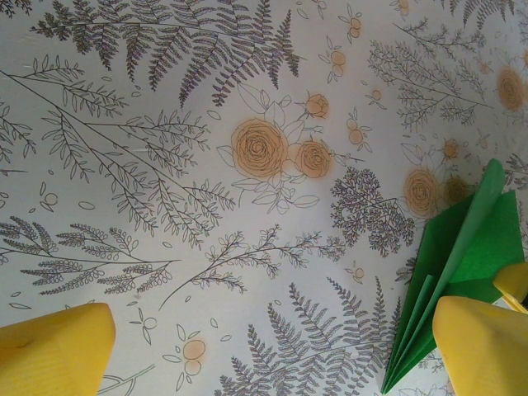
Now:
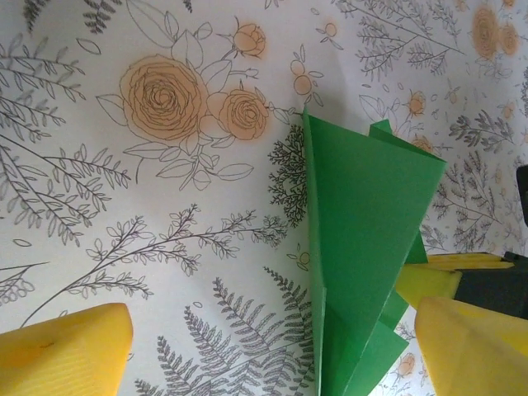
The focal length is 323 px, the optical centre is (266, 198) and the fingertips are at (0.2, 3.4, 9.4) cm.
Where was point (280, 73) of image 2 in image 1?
[339, 128]
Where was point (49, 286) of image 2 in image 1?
[181, 277]
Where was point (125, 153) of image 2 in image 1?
[233, 185]
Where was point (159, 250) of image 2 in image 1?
[252, 257]
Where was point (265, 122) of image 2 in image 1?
[328, 164]
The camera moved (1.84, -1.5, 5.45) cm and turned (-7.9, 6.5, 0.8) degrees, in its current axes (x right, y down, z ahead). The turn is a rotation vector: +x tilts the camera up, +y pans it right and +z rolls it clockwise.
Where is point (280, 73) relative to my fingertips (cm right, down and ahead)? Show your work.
Match in image 1: (339, 128)
Lens distortion: small
Without the rotation = (339, 128) rotated by (7.9, -6.5, -0.8) degrees = (302, 81)
Disparity in x = 302 - 280 = 22 px
Pixels from centre = 302 - 266 = 36 px
Depth = (focal length * move right - pixels from centre * move ahead) / disparity = (323 * 1.84 - 36 * 5.45) / 22 = (594.32 - 196.2) / 22 = 398.12 / 22 = 18.1 cm
Right of the camera = (x - centre x) * depth / focal length = (280 - 266) * 18.1 / 323 = 0.8 cm
Down from the camera = (y - centre y) * depth / focal length = (73 - 198) * 18.1 / 323 = -7.0 cm
From the fingertips = (right, down, depth) - fingertips = (0.8, -7.0, 18.1) - (0.2, 3.4, 9.4) = (0.6, -10.4, 8.7) cm
Between the fingers? no
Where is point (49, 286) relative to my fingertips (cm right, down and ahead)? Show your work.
Match in image 1: (181, 277)
Lens distortion: small
Without the rotation = (181, 277) rotated by (7.9, -6.5, -0.8) degrees = (144, 234)
Disparity in x = 144 - 49 = 95 px
Pixels from centre = 144 - 266 = -122 px
Depth = (focal length * move right - pixels from centre * move ahead) / disparity = (323 * 1.84 - (-122) * 5.45) / 95 = (594.32 - (-664.9)) / 95 = 1259.22 / 95 = 13.3 cm
Right of the camera ~ -9.1 cm
Down from the camera ~ 3.7 cm
From the fingertips = (right, down, depth) - fingertips = (-9.1, 3.7, 13.3) - (0.2, 3.4, 9.4) = (-9.3, 0.3, 3.9) cm
Between the fingers? no
